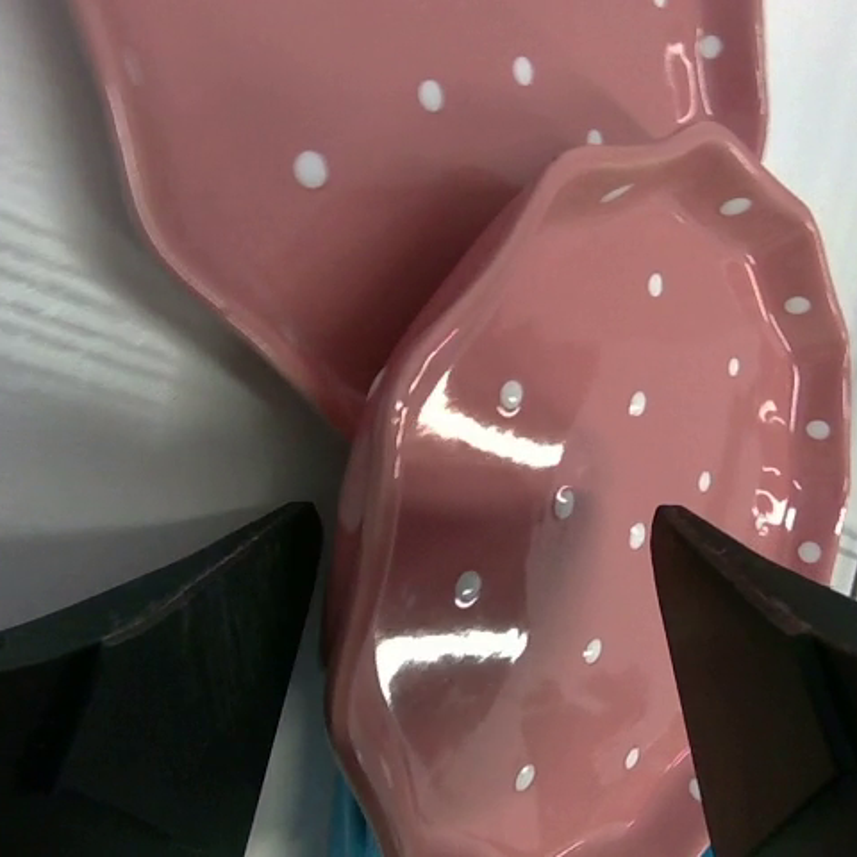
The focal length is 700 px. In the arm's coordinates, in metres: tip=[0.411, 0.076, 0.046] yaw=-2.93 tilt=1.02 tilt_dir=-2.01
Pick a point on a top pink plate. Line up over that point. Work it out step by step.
Top pink plate: pixel (320, 150)
Where the gripper would land: (482, 519)
Offset right in the picture ≈ -0.027 m
Offset up in the picture ≈ 0.073 m
Picture right, in the arm's axes = (cos(yaw), sin(yaw)) = (cos(-2.93), sin(-2.93)) = (-0.978, -0.210)
Picture up, in the arm's axes = (-sin(yaw), cos(yaw)) = (0.210, -0.978)
Move = offset right * picture right + offset up * picture up = -0.027 * (-0.978, -0.210) + 0.073 * (0.210, -0.978) = (0.042, -0.066) m
New position = tip + move = (0.411, 0.076) + (0.042, -0.066) = (0.453, 0.010) m
Length of the move = sqrt(0.042^2 + (-0.066)^2) = 0.078 m
Lined up before the move (within 0.02 m)? 0.078 >= 0.02, so no
